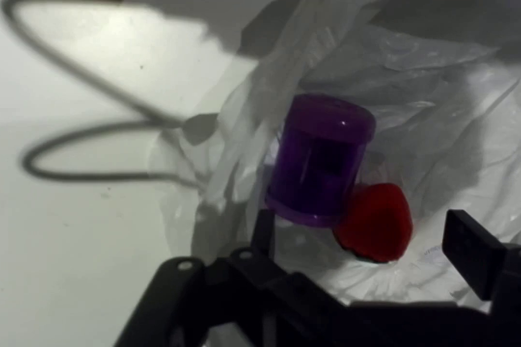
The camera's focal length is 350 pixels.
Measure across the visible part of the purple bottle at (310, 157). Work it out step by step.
Real size ≈ 4.1 cm
Edge pixels: (279, 146), (356, 175)
Size in pixels = √((356 − 279)² + (175 − 146)²) = 82 px
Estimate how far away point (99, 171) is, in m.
0.187
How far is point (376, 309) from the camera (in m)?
0.095
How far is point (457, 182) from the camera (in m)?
0.234
